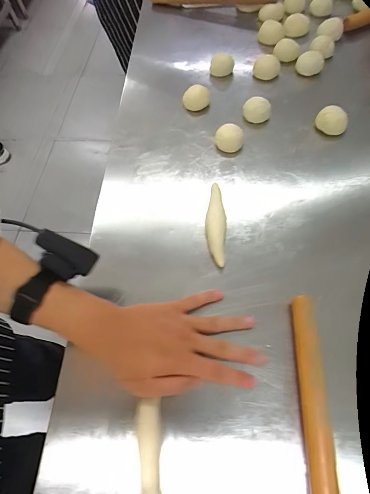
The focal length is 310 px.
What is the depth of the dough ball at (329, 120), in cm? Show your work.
Endpoints: (314, 121), (348, 120)
True size: about 5.8 cm
Size in the image = sqrt((348 - 314)^2 + (121 - 120)^2) = 34 px
Distance from the camera = focal length * true size / size in the image = 310 * 5.8 / 34 = 52.9 cm
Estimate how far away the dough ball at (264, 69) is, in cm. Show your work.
Endpoints: (252, 68), (280, 67)
True size: about 5.8 cm
Size in the image = sqrt((280 - 252)^2 + (68 - 67)^2) = 28 px
Distance from the camera = focal length * true size / size in the image = 310 * 5.8 / 28 = 64.2 cm
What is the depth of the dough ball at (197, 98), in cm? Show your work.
Endpoints: (195, 84), (195, 112)
True size: about 5.4 cm
Size in the image = 112 - 84 = 28 px
Distance from the camera = focal length * true size / size in the image = 310 * 5.4 / 28 = 59.8 cm
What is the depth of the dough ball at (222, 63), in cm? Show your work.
Endpoints: (210, 65), (234, 65)
True size: about 5.3 cm
Size in the image = 234 - 210 = 24 px
Distance from the camera = focal length * true size / size in the image = 310 * 5.3 / 24 = 68.5 cm
